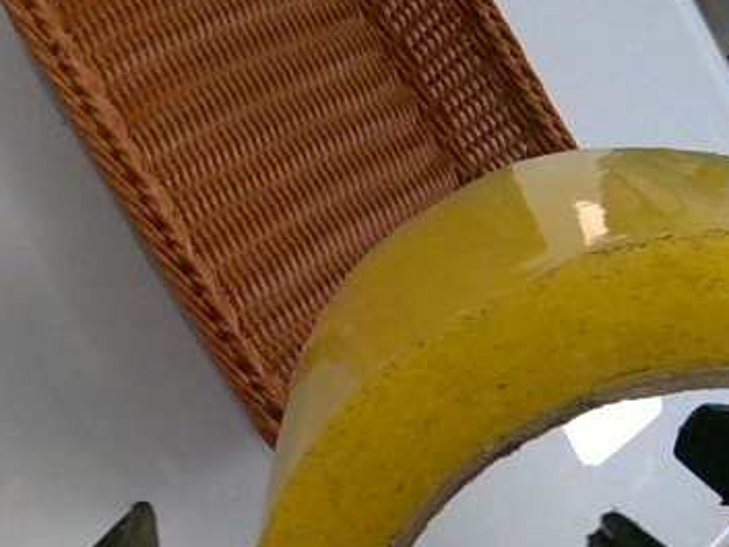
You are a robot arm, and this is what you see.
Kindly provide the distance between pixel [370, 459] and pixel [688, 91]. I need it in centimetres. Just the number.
64.4
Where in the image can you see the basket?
[257, 87]
